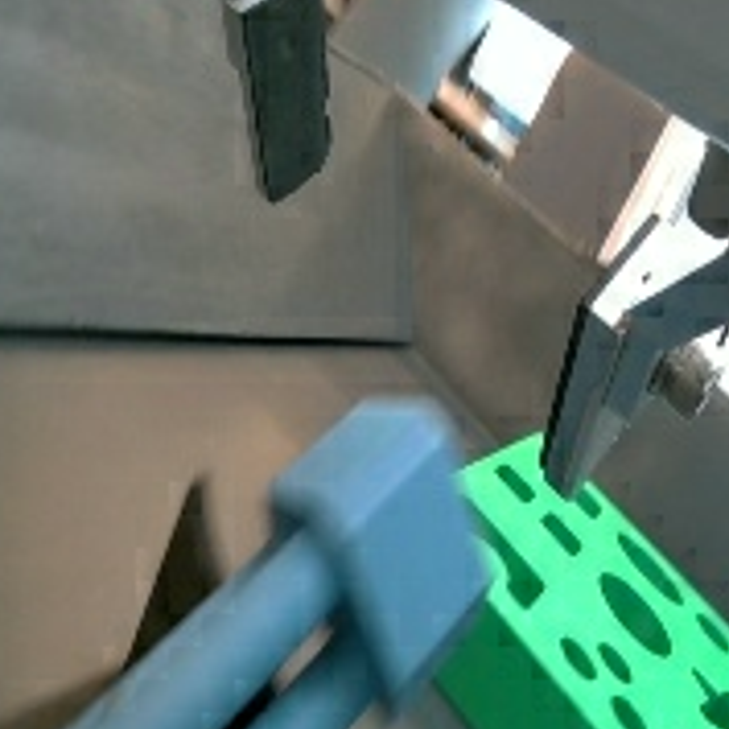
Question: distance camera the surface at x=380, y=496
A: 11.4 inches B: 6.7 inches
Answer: B: 6.7 inches

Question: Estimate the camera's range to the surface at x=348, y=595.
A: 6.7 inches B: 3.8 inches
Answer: A: 6.7 inches

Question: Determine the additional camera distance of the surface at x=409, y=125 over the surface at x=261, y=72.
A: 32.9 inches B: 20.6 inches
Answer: B: 20.6 inches

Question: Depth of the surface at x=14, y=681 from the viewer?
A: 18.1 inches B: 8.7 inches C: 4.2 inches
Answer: B: 8.7 inches

